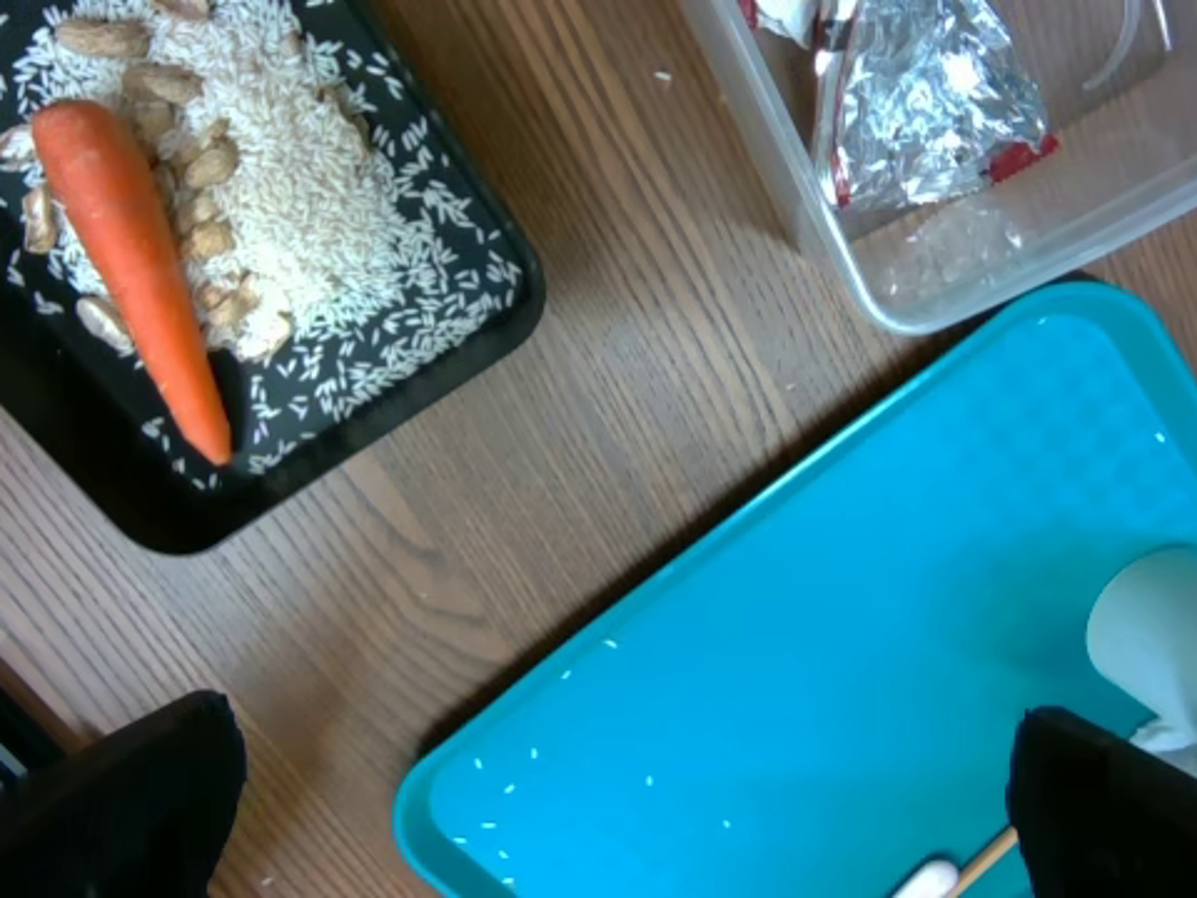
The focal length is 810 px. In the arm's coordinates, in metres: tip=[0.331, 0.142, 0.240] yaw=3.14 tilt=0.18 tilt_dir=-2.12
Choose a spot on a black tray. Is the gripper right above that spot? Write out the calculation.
Black tray: at (452, 325)
Spot straight below the gripper: (571, 350)
Gap right in the picture ≈ -0.047 m
Gap up in the picture ≈ 0.011 m
Picture right, in the arm's axes = (cos(yaw), sin(yaw)) = (cos(3.14), sin(3.14)) = (-1.000, 0.002)
Picture up, in the arm's axes = (-sin(yaw), cos(yaw)) = (-0.002, -1.000)
Move = gap right * picture right + gap up * picture up = -0.047 * (-1.000, 0.002) + 0.011 * (-0.002, -1.000) = (0.047, -0.011) m
Target = tip + move = (0.331, 0.142) + (0.047, -0.011) = (0.378, 0.131) m
Length of the move = sqrt(0.047^2 + (-0.011)^2) = 0.048 m
Lined up (within 0.02 m)? 0.048 >= 0.02, so no
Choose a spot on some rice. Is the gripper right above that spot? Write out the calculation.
Rice: at (302, 173)
Spot straight below the gripper: (571, 350)
Gap right in the picture ≈ -0.097 m
Gap up in the picture ≈ 0.068 m
Picture right, in the arm's axes = (cos(yaw), sin(yaw)) = (cos(3.14), sin(3.14)) = (-1.000, 0.002)
Picture up, in the arm's axes = (-sin(yaw), cos(yaw)) = (-0.002, -1.000)
Move = gap right * picture right + gap up * picture up = -0.097 * (-1.000, 0.002) + 0.068 * (-0.002, -1.000) = (0.097, -0.068) m
Target = tip + move = (0.331, 0.142) + (0.097, -0.068) = (0.428, 0.074) m
Length of the move = sqrt(0.097^2 + (-0.068)^2) = 0.118 m
Lined up (within 0.02 m)? 0.118 >= 0.02, so no
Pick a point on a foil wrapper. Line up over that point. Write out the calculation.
Foil wrapper: at (941, 101)
Spot straight below the gripper: (571, 350)
Gap right in the picture ≈ 0.131 m
Gap up in the picture ≈ 0.093 m
Picture right, in the arm's axes = (cos(yaw), sin(yaw)) = (cos(3.14), sin(3.14)) = (-1.000, 0.002)
Picture up, in the arm's axes = (-sin(yaw), cos(yaw)) = (-0.002, -1.000)
Move = gap right * picture right + gap up * picture up = 0.131 * (-1.000, 0.002) + 0.093 * (-0.002, -1.000) = (-0.131, -0.093) m
Target = tip + move = (0.331, 0.142) + (-0.131, -0.093) = (0.200, 0.049) m
Length of the move = sqrt((-0.131)^2 + (-0.093)^2) = 0.161 m
Lined up before moving (within 0.02 m)? 0.161 >= 0.02, so no
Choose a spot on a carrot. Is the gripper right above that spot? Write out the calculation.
Carrot: at (125, 263)
Spot straight below the gripper: (571, 350)
Gap right in the picture ≈ -0.153 m
Gap up in the picture ≈ 0.038 m
Picture right, in the arm's axes = (cos(yaw), sin(yaw)) = (cos(3.14), sin(3.14)) = (-1.000, 0.002)
Picture up, in the arm's axes = (-sin(yaw), cos(yaw)) = (-0.002, -1.000)
Move = gap right * picture right + gap up * picture up = -0.153 * (-1.000, 0.002) + 0.038 * (-0.002, -1.000) = (0.153, -0.038) m
Target = tip + move = (0.331, 0.142) + (0.153, -0.038) = (0.484, 0.104) m
Length of the move = sqrt(0.153^2 + (-0.038)^2) = 0.158 m
Lined up (within 0.02 m)? 0.158 >= 0.02, so no
